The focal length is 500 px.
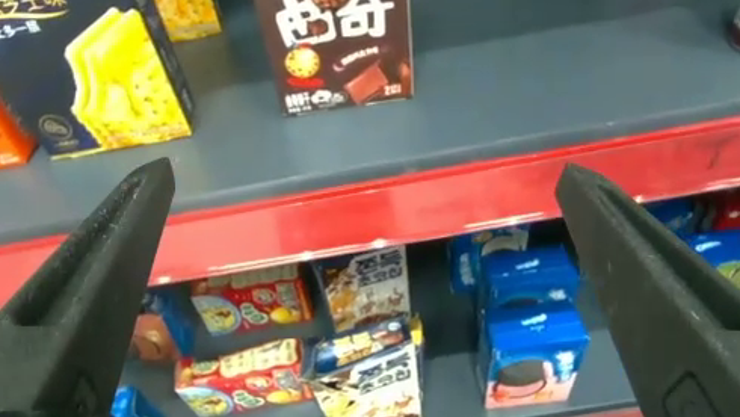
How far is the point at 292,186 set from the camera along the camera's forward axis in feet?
0.96

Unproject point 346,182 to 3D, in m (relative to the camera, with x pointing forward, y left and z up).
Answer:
(0.295, 0.015, 0.015)

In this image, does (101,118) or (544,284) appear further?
(544,284)

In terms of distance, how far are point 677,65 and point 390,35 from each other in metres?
0.19

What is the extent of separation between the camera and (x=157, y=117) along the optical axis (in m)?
0.32

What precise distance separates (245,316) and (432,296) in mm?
253

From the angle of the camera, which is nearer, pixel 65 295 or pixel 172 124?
pixel 65 295

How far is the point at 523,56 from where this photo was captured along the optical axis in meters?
0.37

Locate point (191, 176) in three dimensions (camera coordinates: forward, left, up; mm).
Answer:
(303, 112, 20)

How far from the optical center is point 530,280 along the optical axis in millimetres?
572

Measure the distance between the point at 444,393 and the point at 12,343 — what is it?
1.961ft

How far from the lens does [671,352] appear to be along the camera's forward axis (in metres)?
0.09

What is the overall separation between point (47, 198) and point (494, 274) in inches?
17.71

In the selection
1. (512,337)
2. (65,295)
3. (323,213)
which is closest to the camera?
(65,295)

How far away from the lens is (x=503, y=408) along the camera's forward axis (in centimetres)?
59.7

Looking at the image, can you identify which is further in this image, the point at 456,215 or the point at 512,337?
the point at 512,337

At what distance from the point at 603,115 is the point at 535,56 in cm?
8.0

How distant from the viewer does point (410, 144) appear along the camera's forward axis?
30.6 cm

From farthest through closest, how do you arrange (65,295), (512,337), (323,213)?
(512,337), (323,213), (65,295)

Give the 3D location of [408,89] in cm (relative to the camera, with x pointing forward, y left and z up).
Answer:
(33.7, -2.4, 7.8)

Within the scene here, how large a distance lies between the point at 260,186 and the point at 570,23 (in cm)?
27.4

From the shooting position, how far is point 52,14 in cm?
26.1

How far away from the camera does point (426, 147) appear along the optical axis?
0.991 ft
